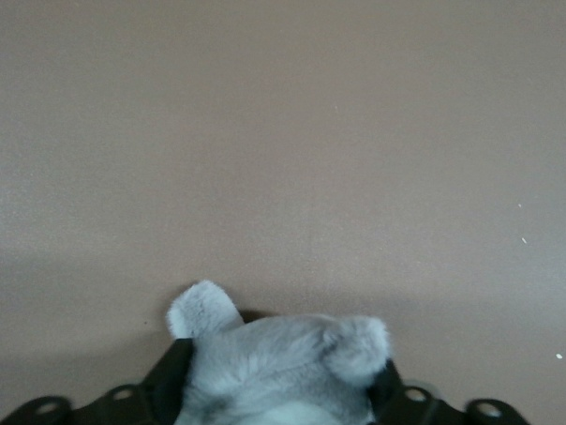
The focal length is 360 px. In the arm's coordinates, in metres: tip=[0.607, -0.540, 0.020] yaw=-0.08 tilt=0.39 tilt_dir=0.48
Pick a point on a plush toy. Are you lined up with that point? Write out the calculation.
Plush toy: pixel (279, 382)
Spot straight below the gripper: (280, 366)
Error right in the image: about -0.007 m
Error up in the image: about 0.000 m
Image right, in the arm's axes = (cos(yaw), sin(yaw)) = (cos(-0.08), sin(-0.08)) = (0.997, -0.080)
Image up, in the arm's axes = (-sin(yaw), cos(yaw)) = (0.080, 0.997)
Move = error right * image right + error up * image up = -0.007 * (0.997, -0.080) + 0.000 * (0.080, 0.997) = (-0.007, 0.001) m
New position = tip + move = (0.607, -0.540) + (-0.007, 0.001) = (0.600, -0.539) m
Length of the move = sqrt((-0.007)^2 + 0.001^2) = 0.007 m
Lined up (within 0.02 m)? 0.007 < 0.02, so yes
